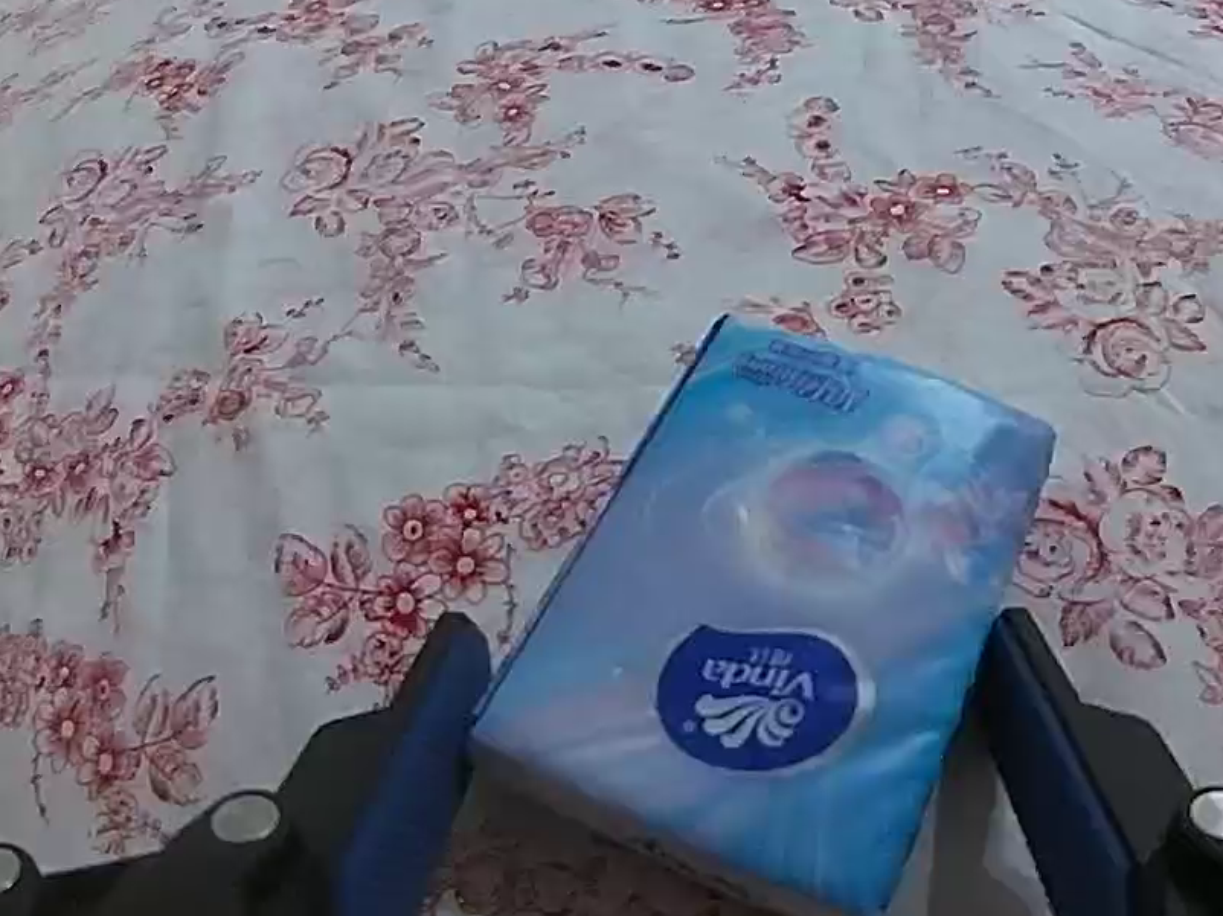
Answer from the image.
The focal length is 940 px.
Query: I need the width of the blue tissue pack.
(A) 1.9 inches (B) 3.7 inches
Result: (A) 1.9 inches
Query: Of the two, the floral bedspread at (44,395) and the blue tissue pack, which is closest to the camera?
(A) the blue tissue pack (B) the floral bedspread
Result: (A) the blue tissue pack
